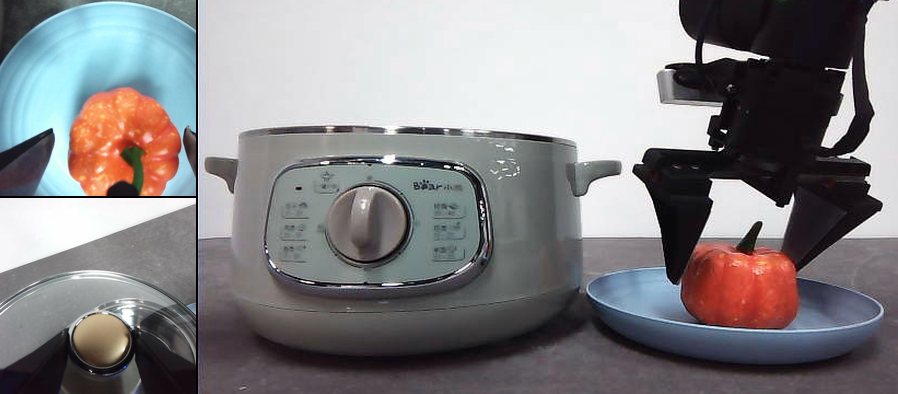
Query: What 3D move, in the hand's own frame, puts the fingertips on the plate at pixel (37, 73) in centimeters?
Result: left by 6.9; up by 3.4; forward by 4.2
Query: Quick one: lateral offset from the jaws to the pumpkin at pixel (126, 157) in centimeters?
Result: right by 0.4
